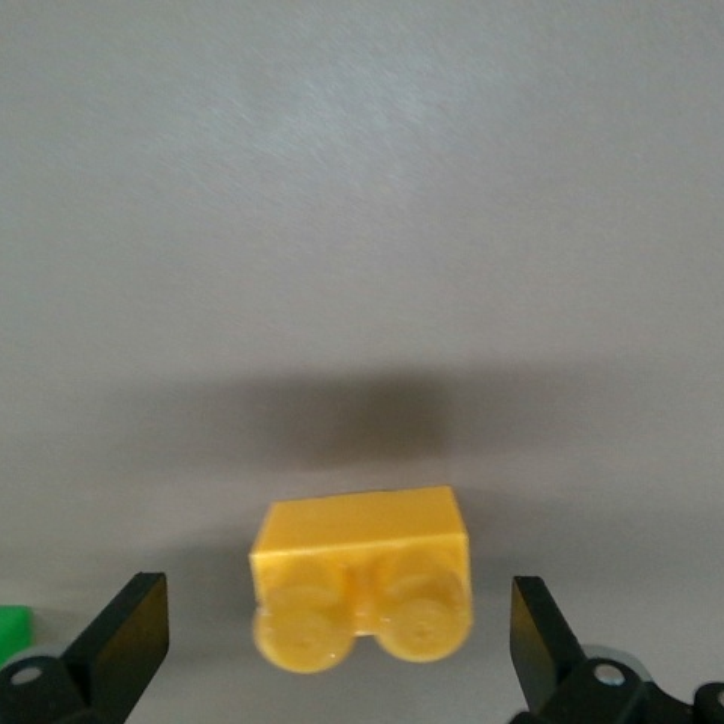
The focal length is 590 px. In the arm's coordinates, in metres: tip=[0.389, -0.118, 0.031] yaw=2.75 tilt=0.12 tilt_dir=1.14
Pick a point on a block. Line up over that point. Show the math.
Block: pixel (362, 566)
Spot straight below the gripper: (342, 589)
Offset right in the image ≈ 0.006 m
Offset up in the image ≈ 0.005 m
Image right, in the arm's axes = (cos(yaw), sin(yaw)) = (cos(2.75), sin(2.75)) = (-0.924, 0.382)
Image up, in the arm's axes = (-sin(yaw), cos(yaw)) = (-0.382, -0.924)
Move = offset right × image right + offset up × image up = 0.006 × (-0.924, 0.382) + 0.005 × (-0.382, -0.924) = (-0.007, -0.002) m
Goal = tip + move = (0.389, -0.118) + (-0.007, -0.002) = (0.382, -0.120) m
Length of the move = √((-0.007)² + (-0.002)²) = 0.007 m
Already lined up (within 0.02 m)? 0.007 < 0.02, so yes
